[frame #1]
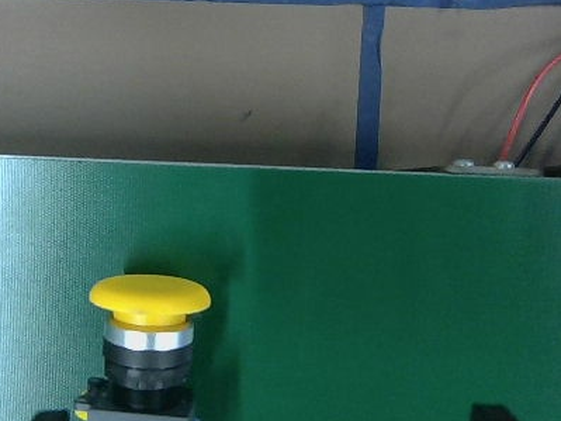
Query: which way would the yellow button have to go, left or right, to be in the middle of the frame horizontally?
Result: right
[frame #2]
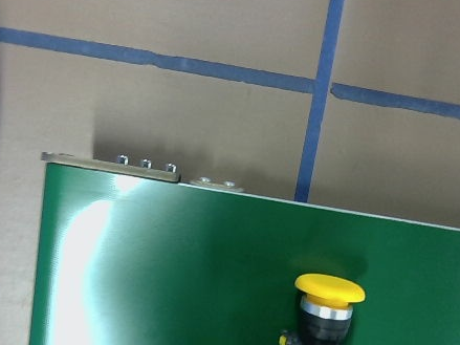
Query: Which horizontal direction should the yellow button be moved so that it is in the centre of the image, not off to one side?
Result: left
